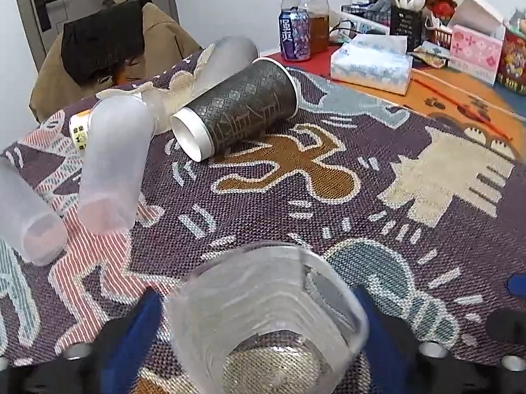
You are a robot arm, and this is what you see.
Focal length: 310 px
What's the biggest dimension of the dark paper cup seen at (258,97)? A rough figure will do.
I'd put the dark paper cup seen at (258,97) at 15 centimetres.
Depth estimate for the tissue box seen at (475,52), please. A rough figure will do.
I'd estimate 53 centimetres.
